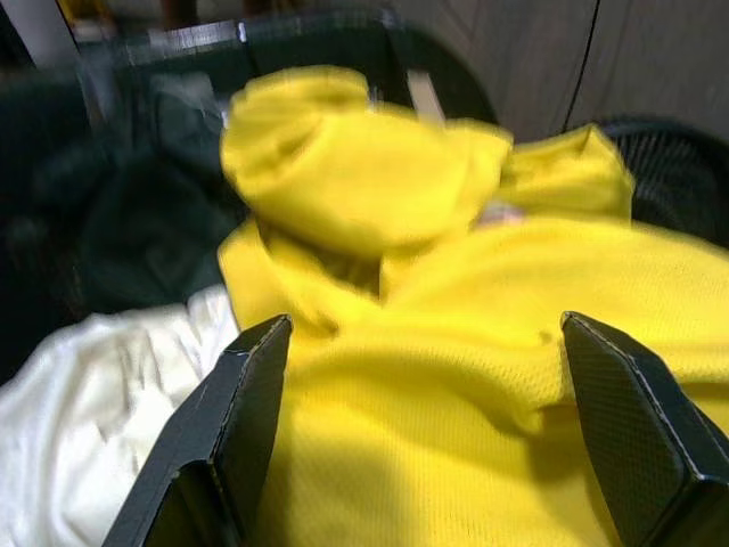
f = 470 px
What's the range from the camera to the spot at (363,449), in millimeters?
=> 106 millimeters
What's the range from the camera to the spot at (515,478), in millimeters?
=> 108 millimeters
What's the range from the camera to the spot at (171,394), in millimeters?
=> 154 millimeters
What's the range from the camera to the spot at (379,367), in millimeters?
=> 114 millimeters
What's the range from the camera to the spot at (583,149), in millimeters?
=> 226 millimeters
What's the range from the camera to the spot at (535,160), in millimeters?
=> 217 millimeters
